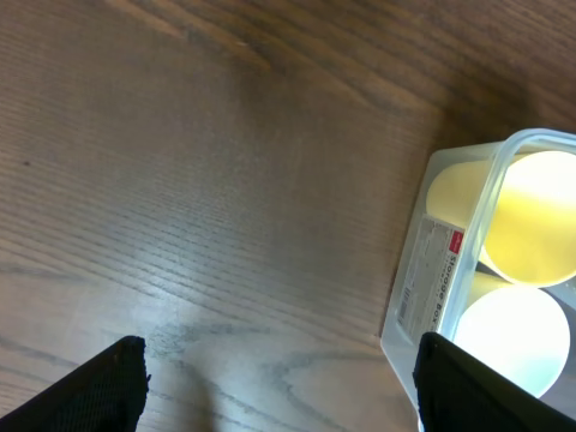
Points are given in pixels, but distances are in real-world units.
est. distance pixel <309, 357> to pixel <370, 300>: 2.6 inches.
estimated 3D distance, pixel <401, 57> to pixel <184, 262>: 8.4 inches.
camera range to pixel <303, 166>: 11.1 inches.
camera depth of pixel <370, 300>: 12.1 inches.
